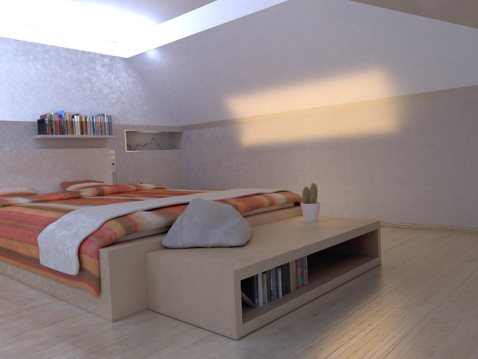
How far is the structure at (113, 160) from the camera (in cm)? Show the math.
Endpoints: (112, 150), (114, 172)
Actual size ≈ 29.5 cm
Apparent size = √((114 − 112)² + (172 − 150)²) = 22 px
Focal length ≈ 410 px
Depth = focal length × actual size ÷ apparent size = 410 × 29.5 ÷ 22 = 549.8 cm
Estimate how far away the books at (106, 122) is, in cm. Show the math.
Endpoints: (101, 113), (112, 135)
Actual size ≈ 30.7 cm
Apparent size = √((112 − 101)² + (135 − 113)²) = 25 px
Depth = focal length × actual size ÷ apparent size = 410 × 30.7 ÷ 25 = 503.5 cm
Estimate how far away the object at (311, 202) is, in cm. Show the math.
Endpoints: (306, 186), (313, 221)
Actual size ≈ 25.9 cm
Apparent size = √((313 − 306)² + (221 − 186)²) = 36 px
Depth = focal length × actual size ÷ apparent size = 410 × 25.9 ÷ 36 = 295.0 cm
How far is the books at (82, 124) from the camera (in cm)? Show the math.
Endpoints: (79, 113), (79, 135)
Actual size ≈ 25.9 cm
Apparent size = 135 − 113 = 22 px
Depth = focal length × actual size ÷ apparent size = 410 × 25.9 ÷ 22 = 482.7 cm
